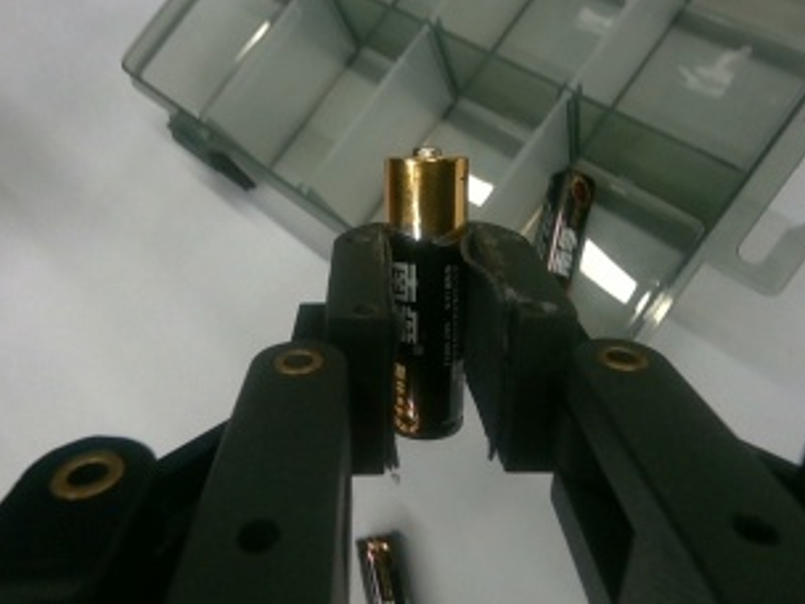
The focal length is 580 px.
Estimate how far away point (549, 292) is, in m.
0.08
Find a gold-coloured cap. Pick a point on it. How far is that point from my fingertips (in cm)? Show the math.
Where the fingertips would meet: at (428, 319), depth ≈ 11.2 cm
Gold-coloured cap: at (425, 178), depth ≈ 8.5 cm
Ahead = object depth - fingertip depth = 8.5 - 11.2 = -2.7 cm
Right of the fingertips ≈ -0.3 cm
Down from the fingertips ≈ -2.2 cm
Distance = sqrt(ahead^2 + right^2 + down^2) = sqrt((-2.7)^2 + (-0.3)^2 + (-2.2)^2) = 3.5 cm
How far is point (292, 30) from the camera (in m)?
0.19
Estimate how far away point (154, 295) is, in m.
0.23
